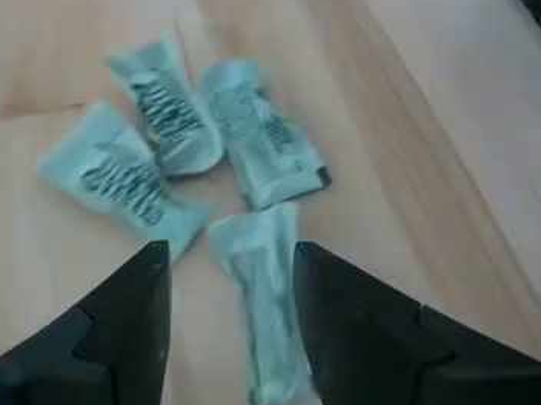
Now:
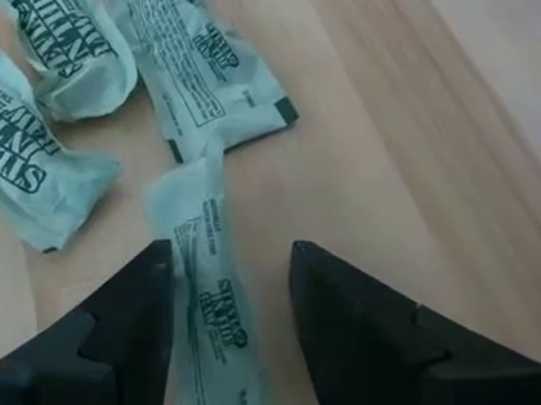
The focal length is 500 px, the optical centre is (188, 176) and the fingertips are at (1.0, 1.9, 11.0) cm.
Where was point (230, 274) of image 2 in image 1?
[287, 288]
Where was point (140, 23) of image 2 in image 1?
[223, 108]
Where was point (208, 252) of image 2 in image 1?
[272, 273]
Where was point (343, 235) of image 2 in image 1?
[360, 264]
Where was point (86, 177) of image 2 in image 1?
[188, 216]
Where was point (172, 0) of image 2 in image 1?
[248, 95]
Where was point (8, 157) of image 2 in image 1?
[137, 200]
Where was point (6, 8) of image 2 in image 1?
[127, 90]
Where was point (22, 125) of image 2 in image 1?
[144, 177]
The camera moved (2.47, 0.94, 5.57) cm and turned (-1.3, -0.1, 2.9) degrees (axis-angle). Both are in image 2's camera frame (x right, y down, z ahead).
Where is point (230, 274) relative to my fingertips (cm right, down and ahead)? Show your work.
Match in image 1: (287, 288)
Lens distortion: small
Corrected for the turn = (287, 288) rotated by (1.3, 0.1, -2.9) degrees = (293, 271)
Shift in x = 293 - 230 = 63 px
Pixels from centre = 293 - 188 = 105 px
Depth = (focal length · move right - pixels from centre · move ahead) / shift = (500 · 2.47 - 105 · 5.57) / 63 = (1235 - 584.85) / 63 = 650.15 / 63 = 10.3 cm
Right of the camera = (x - centre x) · depth / focal length = (230 - 188) · 10.3 / 500 = 0.9 cm
Down from the camera = (y - centre y) · depth / focal length = (274 - 176) · 10.3 / 500 = 2.0 cm
Offset = (right, down, depth) - fingertips = (0.9, 2.0, 10.3) - (1.0, 1.9, 11.0) = (-0.1, 0.1, -0.7) cm
Is that point where the fingertips would close? yes
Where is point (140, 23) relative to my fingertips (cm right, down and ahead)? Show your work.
Match in image 1: (223, 108)
Lens distortion: small
Corrected for the turn = (223, 108) rotated by (1.3, 0.1, -2.9) degrees = (220, 95)
Shift in x = 220 - 140 = 80 px
Pixels from centre = 220 - 188 = 32 px
Depth = (focal length · move right - pixels from centre · move ahead) / shift = (500 · 2.47 - 32 · 5.57) / 80 = (1235 - 178.24) / 80 = 1056.76 / 80 = 13.2 cm
Right of the camera = (x - centre x) · depth / focal length = (140 - 188) · 13.2 / 500 = -1.3 cm
Down from the camera = (y - centre y) · depth / focal length = (23 - 176) · 13.2 / 500 = -4.0 cm
Offset = (right, down, depth) - fingertips = (-1.3, -4.0, 13.2) - (1.0, 1.9, 11.0) = (-2.3, -5.9, 2.2) cm
Is that point where the fingertips would close? no
